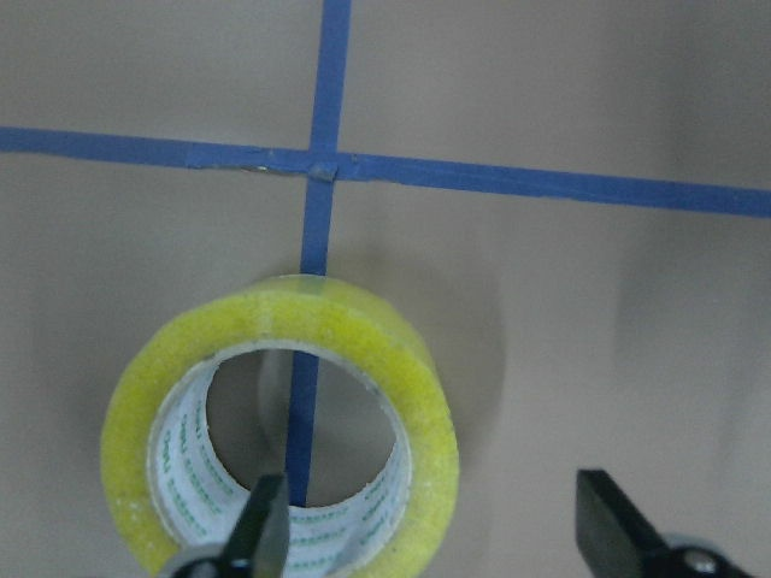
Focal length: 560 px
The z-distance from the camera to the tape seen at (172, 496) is 0.18 m.
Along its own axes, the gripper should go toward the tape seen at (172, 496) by 0.08 m left and 0.01 m down.
